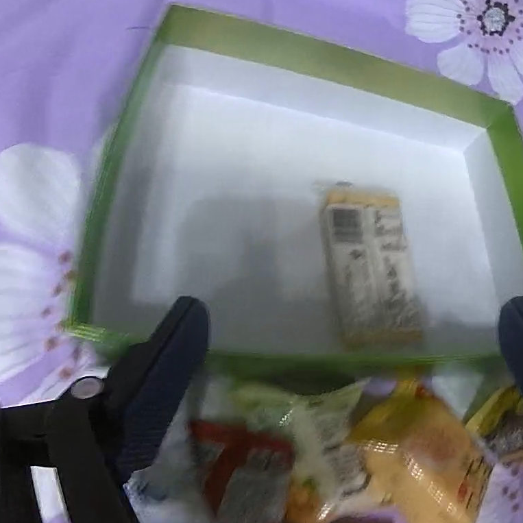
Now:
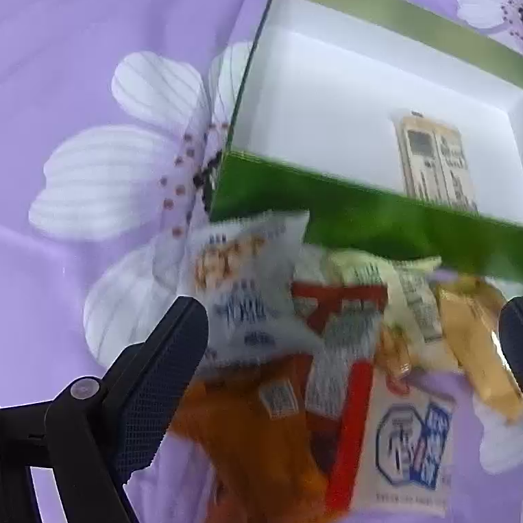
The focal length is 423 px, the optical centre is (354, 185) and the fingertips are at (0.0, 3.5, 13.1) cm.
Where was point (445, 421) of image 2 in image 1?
out of view
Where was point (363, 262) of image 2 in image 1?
[274, 400]
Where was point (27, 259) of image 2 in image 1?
out of view
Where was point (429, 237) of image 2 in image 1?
[354, 364]
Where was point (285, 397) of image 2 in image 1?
out of view
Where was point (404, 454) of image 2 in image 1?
out of view
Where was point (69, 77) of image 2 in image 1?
out of view
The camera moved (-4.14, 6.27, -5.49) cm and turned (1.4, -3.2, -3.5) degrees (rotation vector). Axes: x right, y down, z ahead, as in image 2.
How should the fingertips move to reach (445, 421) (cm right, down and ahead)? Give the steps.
Same point in image 1: out of view, so can't triangulate
Depth by eye ≈ 20.1 cm
Right of the camera ≈ 4.9 cm
Down from the camera ≈ 12.8 cm
From the fingertips = (right, down, depth) - fingertips = (4.9, 12.8, 20.1) - (0.0, 3.5, 13.1) = (4.9, 9.3, 7.0) cm
Would the fingertips close on that exact spot? no
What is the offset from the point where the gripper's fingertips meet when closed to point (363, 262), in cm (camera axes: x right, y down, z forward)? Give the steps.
Same point in image 1: (274, 400)
Lens distortion: too large to triangulate
Depth by eye ≈ 23.7 cm
Right of the camera = (x - centre x) × depth / focal length = (363 - 354) × 23.7 / 423 = 0.5 cm
Down from the camera = (y - centre y) × depth / focal length = (262 - 185) × 23.7 / 423 = 4.3 cm
From the fingertips = (right, down, depth) - fingertips = (0.5, 4.3, 23.7) - (0.0, 3.5, 13.1) = (0.5, 0.8, 10.6) cm
Would the fingertips close on that exact spot? no
